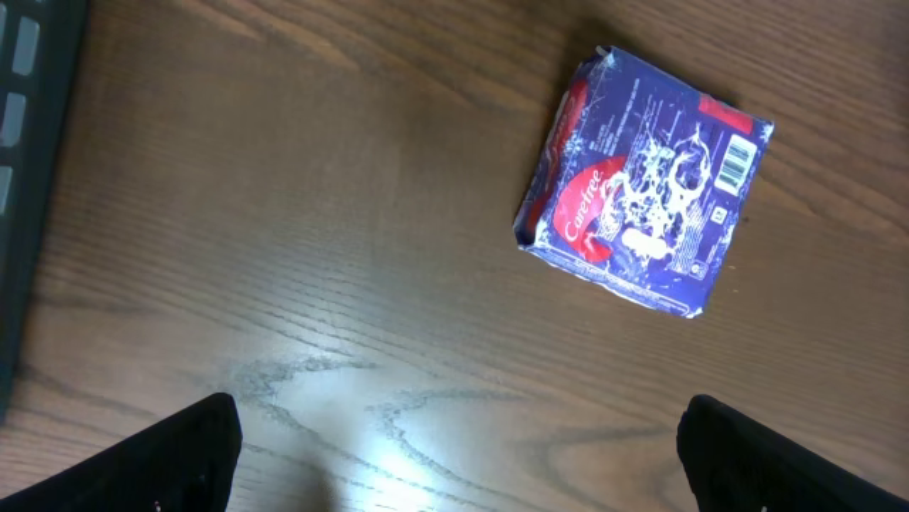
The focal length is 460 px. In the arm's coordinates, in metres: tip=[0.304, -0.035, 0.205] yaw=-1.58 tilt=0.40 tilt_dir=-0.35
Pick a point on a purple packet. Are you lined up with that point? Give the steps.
Purple packet: at (629, 212)
Spot straight below the gripper: (411, 282)
Gap right in the image ≈ 0.121 m
Gap up in the image ≈ 0.047 m
Image right, in the arm's axes = (cos(yaw), sin(yaw)) = (cos(-1.58), sin(-1.58)) = (-0.009, -1.000)
Image up, in the arm's axes = (-sin(yaw), cos(yaw)) = (1.000, -0.009)
Move = gap right × image right + gap up × image up = 0.121 × (-0.009, -1.000) + 0.047 × (1.000, -0.009) = (0.046, -0.121) m
New position = tip + move = (0.304, -0.035) + (0.046, -0.121) = (0.350, -0.156) m
Distance to move = √(0.046² + (-0.121)²) = 0.129 m
Lined up (within 0.02 m)? 0.129 ≥ 0.02, so no
